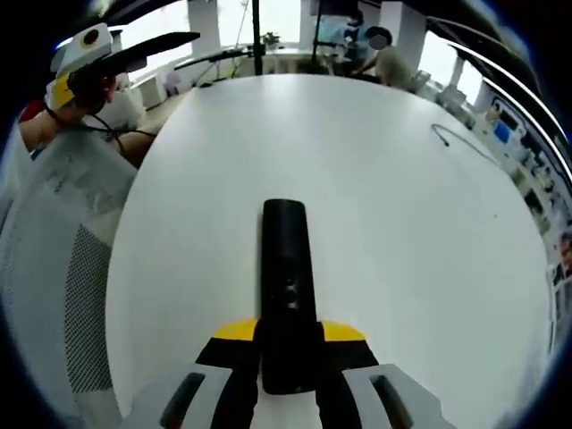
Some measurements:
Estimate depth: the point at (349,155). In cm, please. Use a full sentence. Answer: The z-distance from the camera to the point at (349,155) is 23 cm.
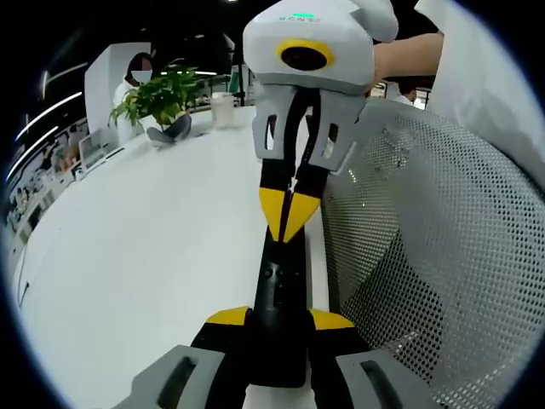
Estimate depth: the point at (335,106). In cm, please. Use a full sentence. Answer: The z-distance from the camera to the point at (335,106) is 11 cm.
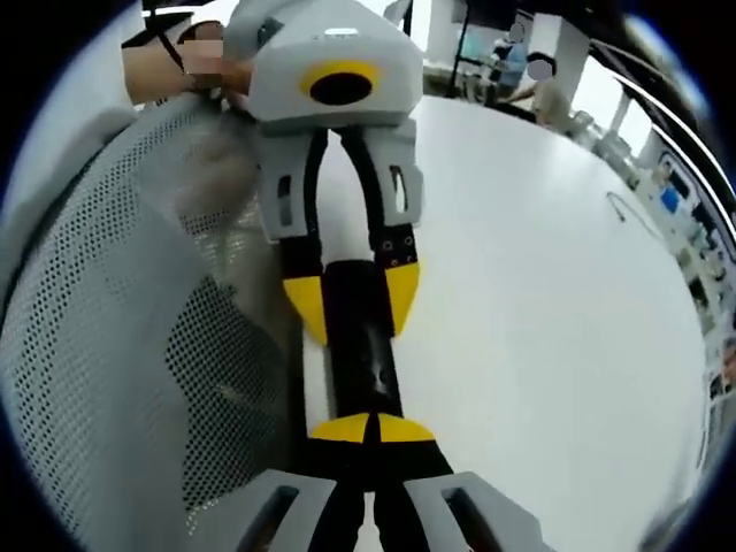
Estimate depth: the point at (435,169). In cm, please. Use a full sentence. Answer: The z-distance from the camera to the point at (435,169) is 27 cm.
